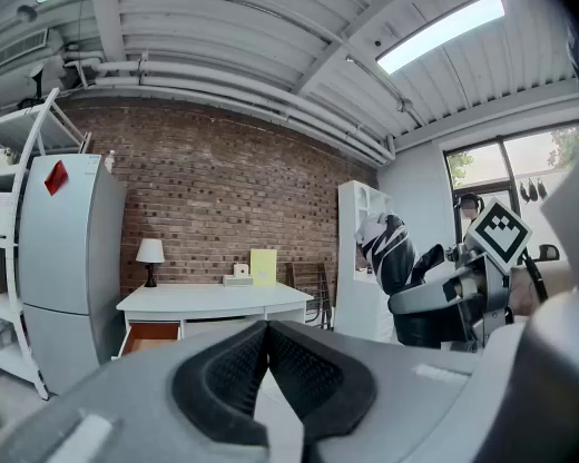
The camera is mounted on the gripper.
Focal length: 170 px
Of the surface at column 373, row 205 and the surface at column 356, row 214, which sits deeper in the scene? surface at column 373, row 205
Of the surface at column 136, row 337 and the surface at column 124, row 222, which sits deeper in the scene? surface at column 124, row 222
How far does the camera sit from the surface at column 253, row 189? In m, please. No need to be exact. Number only. 1.6
what depth is the surface at column 375, row 337 at
In m, please. No need to be exact. Number only. 1.5
Need depth of the surface at column 258, row 259 from the camera. In m, please. No need to be exact. Number only. 1.5
